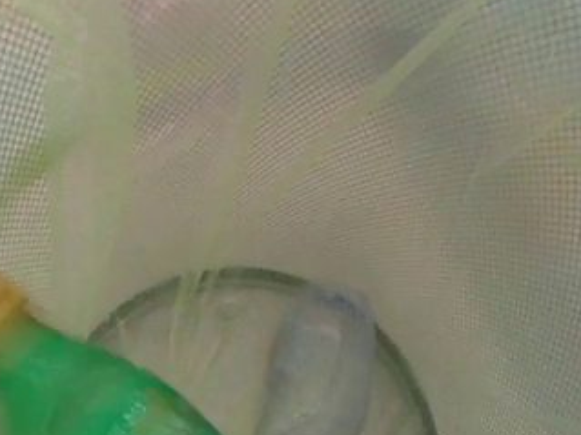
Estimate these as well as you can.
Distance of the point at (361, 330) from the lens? 43.1 centimetres
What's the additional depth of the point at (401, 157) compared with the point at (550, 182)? 4.7 centimetres
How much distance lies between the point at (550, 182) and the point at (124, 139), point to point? 16.1 centimetres
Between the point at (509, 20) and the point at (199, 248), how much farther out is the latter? 15.4 centimetres
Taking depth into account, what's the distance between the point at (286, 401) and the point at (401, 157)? 17.8 centimetres
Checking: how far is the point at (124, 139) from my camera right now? 28.3 centimetres
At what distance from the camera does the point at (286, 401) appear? 41.2 centimetres
